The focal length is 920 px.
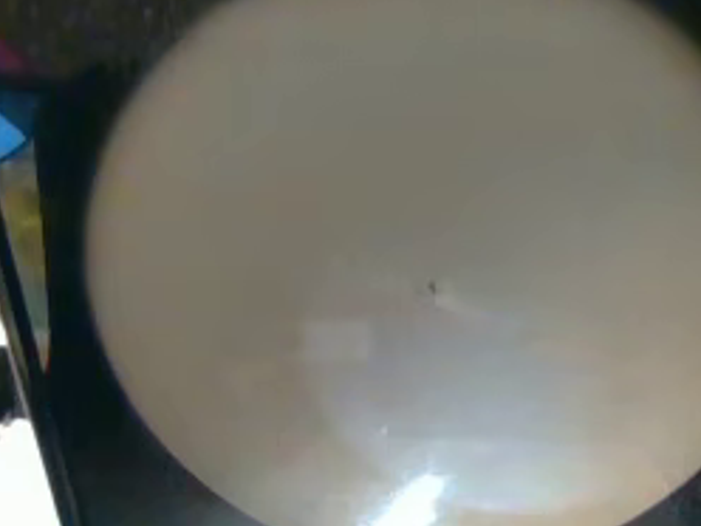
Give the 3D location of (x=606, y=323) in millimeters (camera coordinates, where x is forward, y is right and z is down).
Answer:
(71, 20, 5)

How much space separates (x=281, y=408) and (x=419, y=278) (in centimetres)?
1.7

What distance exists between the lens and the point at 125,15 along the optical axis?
6.6cm

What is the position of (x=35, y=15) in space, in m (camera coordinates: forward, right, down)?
(0.067, -0.022, -0.017)

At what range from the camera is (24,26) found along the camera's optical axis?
6.8cm

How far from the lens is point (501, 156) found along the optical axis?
66 mm

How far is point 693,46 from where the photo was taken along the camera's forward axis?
2.45 inches

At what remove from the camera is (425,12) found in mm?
63

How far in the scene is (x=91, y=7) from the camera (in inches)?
2.62

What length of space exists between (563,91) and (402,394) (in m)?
0.028

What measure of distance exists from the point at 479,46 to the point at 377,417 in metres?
0.031

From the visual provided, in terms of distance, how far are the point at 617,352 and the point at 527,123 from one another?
20 mm

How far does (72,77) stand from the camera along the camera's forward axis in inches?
2.70

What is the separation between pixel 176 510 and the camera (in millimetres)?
84

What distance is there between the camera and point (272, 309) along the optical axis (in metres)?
0.073

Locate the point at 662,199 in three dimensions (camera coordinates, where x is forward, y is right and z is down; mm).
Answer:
(66, 23, -5)
